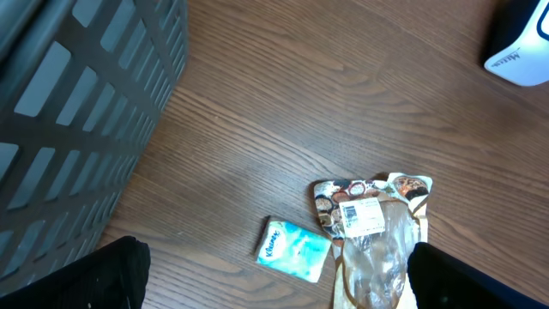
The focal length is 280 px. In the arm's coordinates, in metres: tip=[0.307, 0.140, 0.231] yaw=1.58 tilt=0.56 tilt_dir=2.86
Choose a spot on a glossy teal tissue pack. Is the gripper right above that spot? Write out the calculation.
Glossy teal tissue pack: at (292, 249)
Going straight down, the gripper lands at: (238, 199)
Gap right in the image: about 0.060 m
Gap up in the image: about -0.052 m
Image right, in the arm's axes = (cos(yaw), sin(yaw)) = (cos(1.58), sin(1.58)) = (-0.009, 1.000)
Image up, in the arm's axes = (-sin(yaw), cos(yaw)) = (-1.000, -0.009)
Move = gap right * image right + gap up * image up = 0.060 * (-0.009, 1.000) + (-0.052) * (-1.000, -0.009) = (0.051, 0.060) m
New position = tip + move = (0.307, 0.140) + (0.051, 0.060) = (0.358, 0.200) m
Distance to move = sqrt(0.051^2 + 0.060^2) = 0.079 m
Lined up (within 0.02 m)? 0.079 >= 0.02, so no
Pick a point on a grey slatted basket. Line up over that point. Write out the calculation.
Grey slatted basket: at (94, 51)
Going straight down, the gripper lands at: (238, 199)
Gap right in the image: about -0.076 m
Gap up in the image: about 0.083 m
Image right, in the arm's axes = (cos(yaw), sin(yaw)) = (cos(1.58), sin(1.58)) = (-0.009, 1.000)
Image up, in the arm's axes = (-sin(yaw), cos(yaw)) = (-1.000, -0.009)
Move = gap right * image right + gap up * image up = -0.076 * (-0.009, 1.000) + 0.083 * (-1.000, -0.009) = (-0.082, -0.077) m
New position = tip + move = (0.307, 0.140) + (-0.082, -0.077) = (0.225, 0.063) m
Distance to move = sqrt((-0.082)^2 + (-0.077)^2) = 0.112 m
Lined up already (within 0.02 m)? 0.112 >= 0.02, so no
